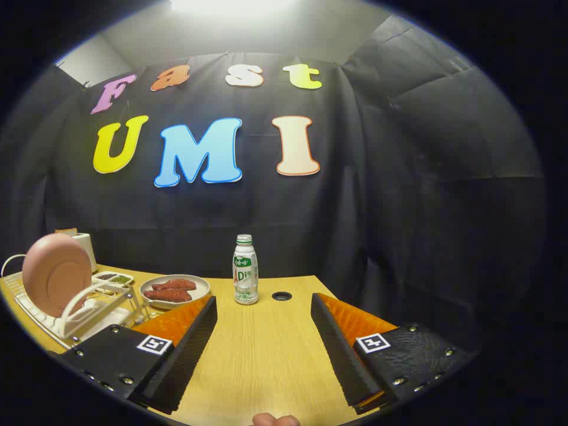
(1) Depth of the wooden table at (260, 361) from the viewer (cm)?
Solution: 21.1 cm
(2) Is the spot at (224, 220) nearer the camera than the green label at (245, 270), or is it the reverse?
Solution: the green label at (245, 270)
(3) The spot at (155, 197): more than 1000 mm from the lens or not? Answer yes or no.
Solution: no
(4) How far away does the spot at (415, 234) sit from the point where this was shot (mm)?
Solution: 542 mm
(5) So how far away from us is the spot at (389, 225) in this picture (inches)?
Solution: 24.9 in
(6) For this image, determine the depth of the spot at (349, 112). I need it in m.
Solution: 0.745 m
